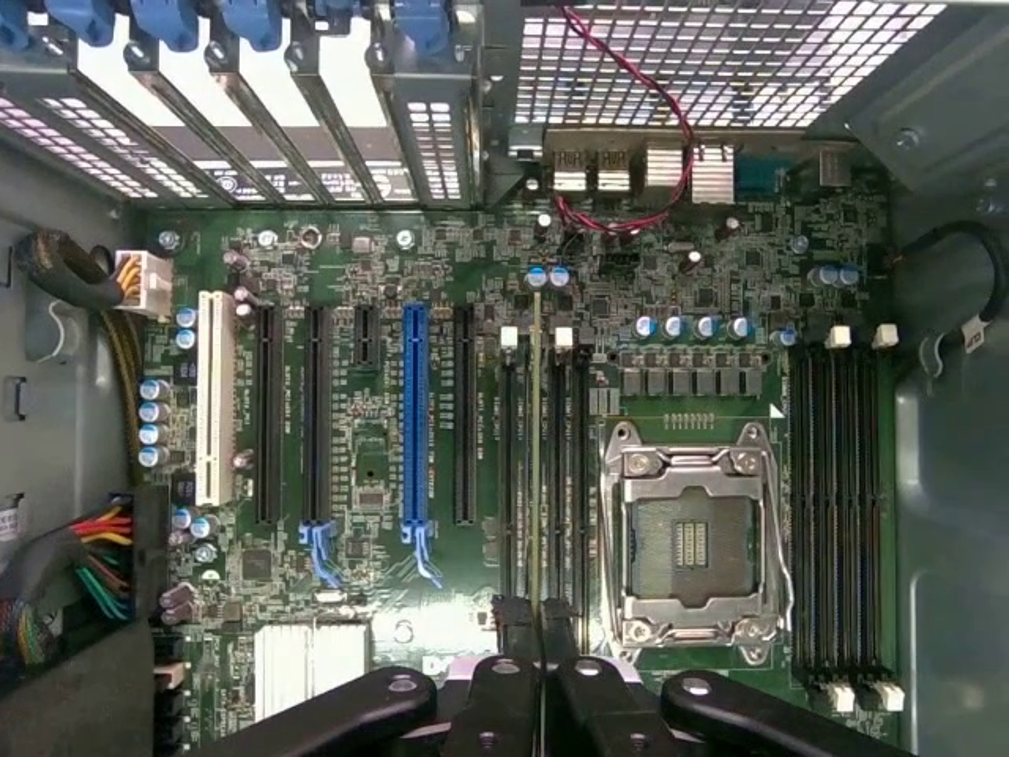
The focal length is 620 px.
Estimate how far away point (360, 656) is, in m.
0.251
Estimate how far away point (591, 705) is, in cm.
8.6
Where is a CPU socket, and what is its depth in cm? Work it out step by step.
Pixel: (699, 576)
Edge pixels: (697, 447), (697, 644)
Size in pixels = 644 − 447 = 197 px
Actual size ≈ 8.2 cm
Distance = focal length × actual size ÷ size in pixels = 620 × 8.2 ÷ 197 = 25.8 cm
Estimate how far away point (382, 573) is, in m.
0.260
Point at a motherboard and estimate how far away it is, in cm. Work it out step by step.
Pixel: (418, 417)
Edge pixels: (148, 469), (892, 456)
Size in pixels = √((892 − 148)² + (469 − 456)²) = 744 px
Actual size ≈ 31.9 cm
Distance = focal length × actual size ÷ size in pixels = 620 × 31.9 ÷ 744 = 26.6 cm
